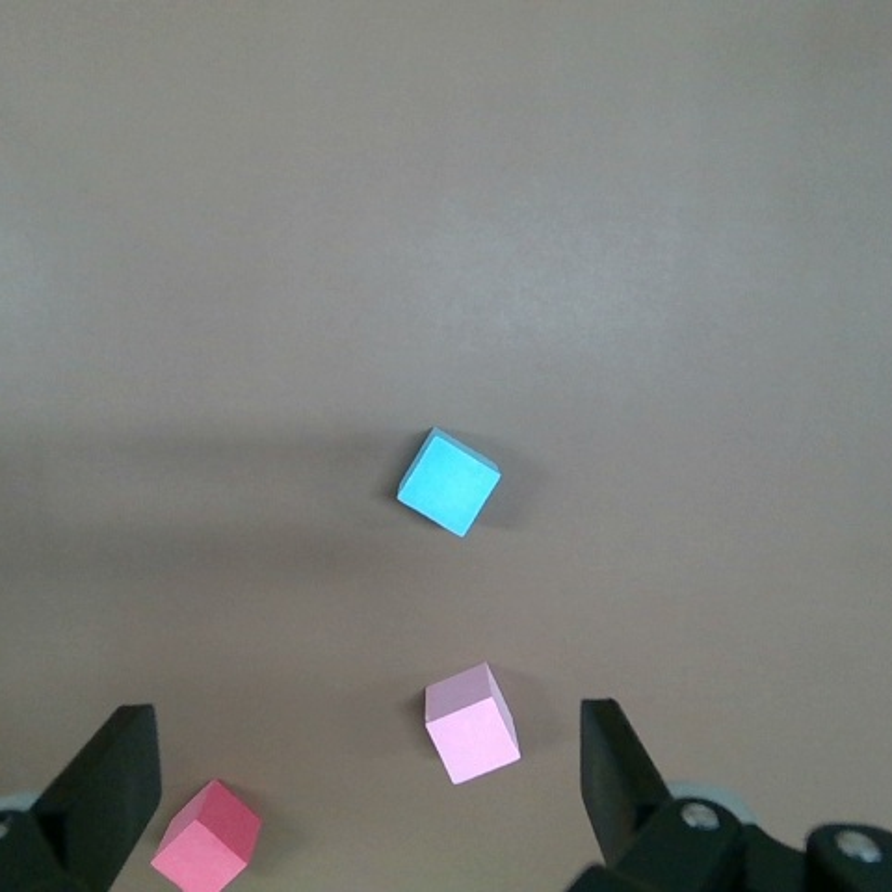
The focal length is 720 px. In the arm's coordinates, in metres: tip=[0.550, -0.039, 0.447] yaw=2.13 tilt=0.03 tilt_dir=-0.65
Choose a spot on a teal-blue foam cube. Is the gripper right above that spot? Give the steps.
Teal-blue foam cube: at (448, 482)
Where the gripper would land: (416, 458)
Gap right in the image: about 0.025 m
Gap up in the image: about -0.017 m
Image right, in the arm's axes = (cos(yaw), sin(yaw)) = (cos(2.13), sin(2.13)) = (-0.531, 0.848)
Image up, in the arm's axes = (-sin(yaw), cos(yaw)) = (-0.848, -0.531)
Move = gap right * image right + gap up * image up = 0.025 * (-0.531, 0.848) + (-0.017) * (-0.848, -0.531) = (0.001, 0.030) m
New position = tip + move = (0.550, -0.039) + (0.001, 0.030) = (0.551, -0.009) m
Distance to move = sqrt(0.001^2 + 0.030^2) = 0.030 m
Lined up (within 0.02 m)? 0.030 >= 0.02, so no
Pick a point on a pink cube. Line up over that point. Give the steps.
Pink cube: at (471, 723)
Where the gripper would land: (416, 458)
Gap right in the image: about 0.042 m
Gap up in the image: about -0.214 m
Image right, in the arm's axes = (cos(yaw), sin(yaw)) = (cos(2.13), sin(2.13)) = (-0.531, 0.848)
Image up, in the arm's axes = (-sin(yaw), cos(yaw)) = (-0.848, -0.531)
Move = gap right * image right + gap up * image up = 0.042 * (-0.531, 0.848) + (-0.214) * (-0.848, -0.531) = (0.159, 0.149) m
New position = tip + move = (0.550, -0.039) + (0.159, 0.149) = (0.709, 0.110) m
Distance to move = sqrt(0.159^2 + 0.149^2) = 0.218 m
Lined up before moving (within 0.02 m)? 0.218 >= 0.02, so no
